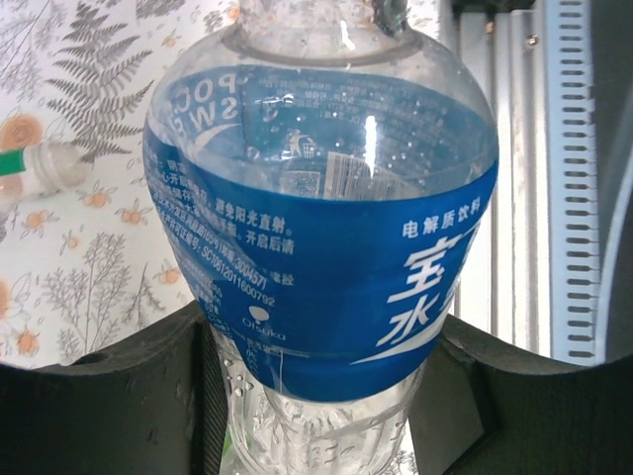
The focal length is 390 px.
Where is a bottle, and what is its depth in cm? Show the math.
Pixel: (45, 168)
Opposite edges: (27, 145), (46, 194)
Size in the image = √((46 - 27)² + (194 - 145)²) = 53 px
Physical size ≈ 4.0 cm
Distance = focal length × physical size / size in the image = 390 × 4.0 / 53 = 29.4 cm
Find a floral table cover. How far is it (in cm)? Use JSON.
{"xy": [91, 274], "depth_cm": 32.6}
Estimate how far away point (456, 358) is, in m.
0.080
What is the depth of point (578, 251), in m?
0.309
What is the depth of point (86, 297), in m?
0.324
